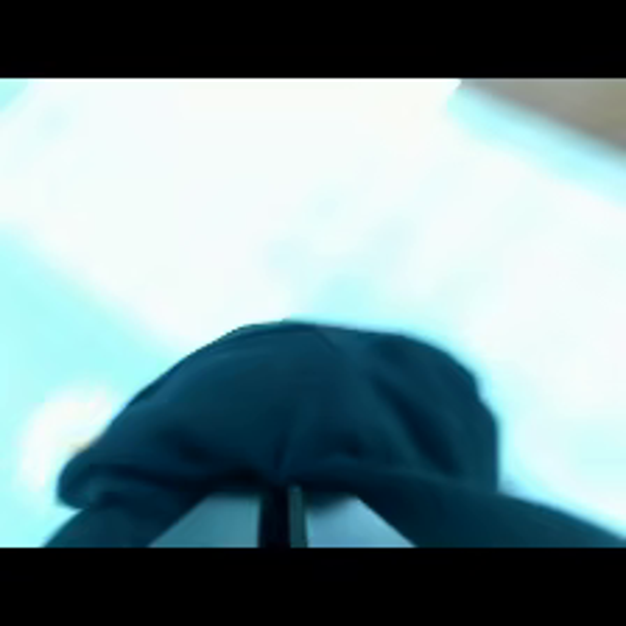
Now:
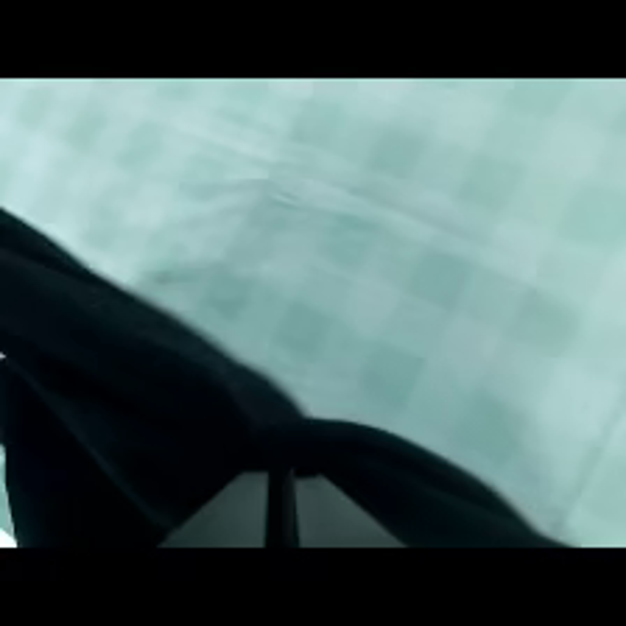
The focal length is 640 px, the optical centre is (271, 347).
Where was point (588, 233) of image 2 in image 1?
out of view
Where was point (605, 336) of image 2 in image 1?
out of view
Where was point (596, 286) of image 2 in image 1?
out of view
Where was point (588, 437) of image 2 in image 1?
out of view
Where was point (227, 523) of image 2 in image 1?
on the gripper
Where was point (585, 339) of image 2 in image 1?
out of view
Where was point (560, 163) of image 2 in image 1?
out of view
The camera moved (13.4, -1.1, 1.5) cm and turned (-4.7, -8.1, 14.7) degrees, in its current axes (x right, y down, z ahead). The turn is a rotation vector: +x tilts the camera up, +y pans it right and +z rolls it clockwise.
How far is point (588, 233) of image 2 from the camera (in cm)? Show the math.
Match in image 1: out of view, so can't triangulate
Depth: about 42.2 cm
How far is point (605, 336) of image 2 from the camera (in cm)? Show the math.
Match in image 1: out of view, so can't triangulate
Depth: about 40.7 cm
